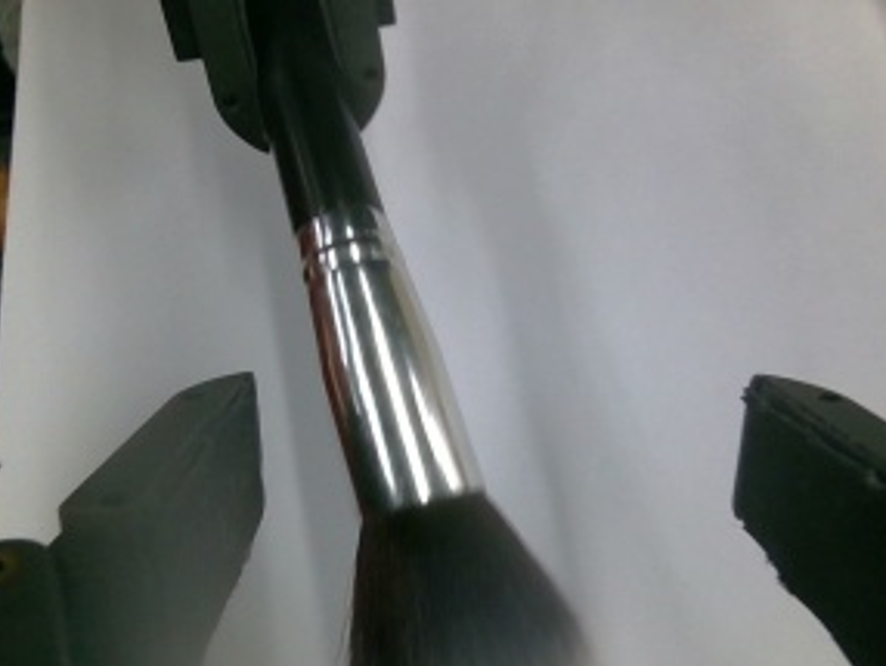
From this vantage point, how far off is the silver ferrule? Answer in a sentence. The range from the camera to the silver ferrule is 0.100 m.
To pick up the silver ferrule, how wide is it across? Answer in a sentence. Measured across, the silver ferrule comes to 0.018 m.
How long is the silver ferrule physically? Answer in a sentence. The longest visible dimension of the silver ferrule is 0.050 m.
